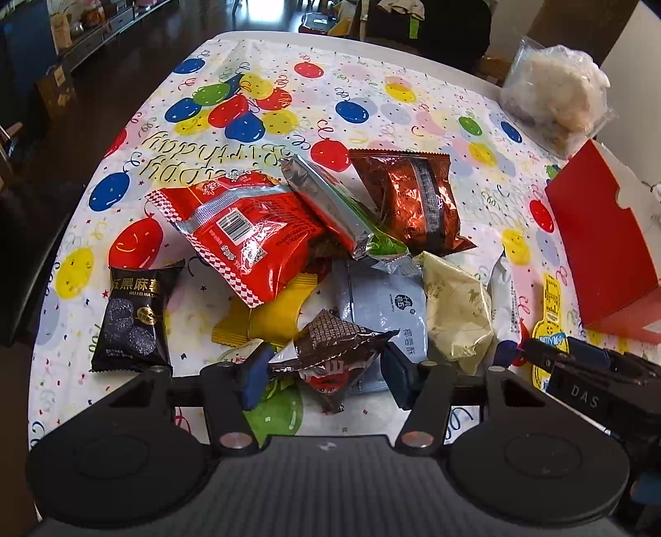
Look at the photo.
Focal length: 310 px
Locate a dark brown chocolate packet and estimate the distance from the camera (cm). (335, 351), 14.0 centimetres
Find a red bag. Give the pixel, then the depth in cm. (248, 231), 16.0 centimetres
what depth is point (463, 203) at
(Unit: cm) 28.5
Measured from the camera, is the pale blue packet farther than point (390, 13)? No.
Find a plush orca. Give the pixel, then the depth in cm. Plush orca not visible.
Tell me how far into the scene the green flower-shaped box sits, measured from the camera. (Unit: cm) Not in view.
Work out how far point (114, 105) is from the camera's viewpoint. (Unit: cm) 129.2
Is a black sesame packet in the frame? Yes.
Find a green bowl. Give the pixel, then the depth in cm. Not in the image.
